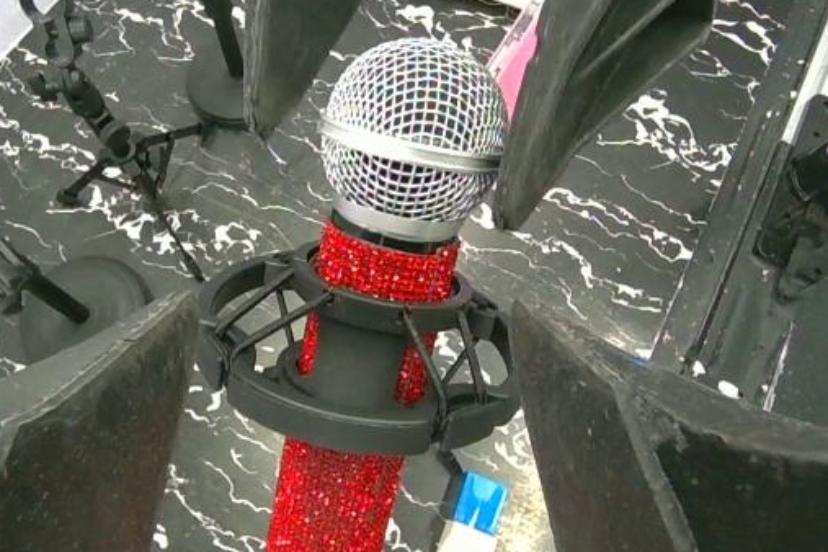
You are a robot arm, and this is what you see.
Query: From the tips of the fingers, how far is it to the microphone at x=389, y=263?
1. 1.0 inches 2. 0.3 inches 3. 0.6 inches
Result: 1. 1.0 inches
